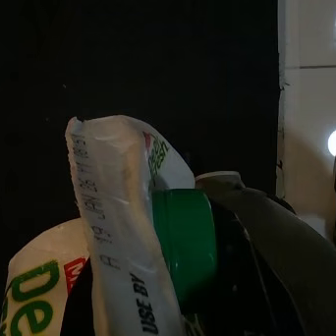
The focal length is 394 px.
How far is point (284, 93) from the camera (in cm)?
58.8
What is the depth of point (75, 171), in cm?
8.0
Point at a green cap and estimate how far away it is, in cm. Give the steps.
Position in the image: (184, 239)
Endpoints: (178, 188), (196, 304)
Size in the image = sqrt((196 - 178)^2 + (304 - 188)^2) = 117 px
Physical size: about 2.5 cm
Distance = focal length * physical size / size in the image = 394 * 2.5 / 117 = 8.4 cm
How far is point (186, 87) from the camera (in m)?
0.584
